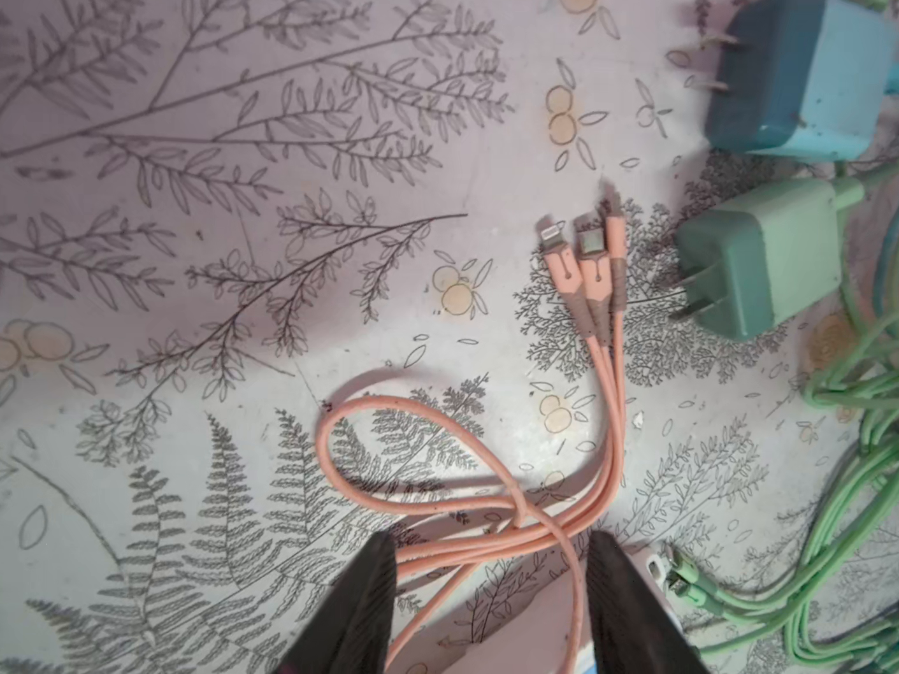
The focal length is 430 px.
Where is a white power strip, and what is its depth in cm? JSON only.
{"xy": [522, 648], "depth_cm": 16.0}
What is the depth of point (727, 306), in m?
0.146
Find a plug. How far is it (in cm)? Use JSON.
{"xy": [761, 266], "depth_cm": 14.0}
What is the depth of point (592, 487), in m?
0.173
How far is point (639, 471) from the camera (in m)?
0.181
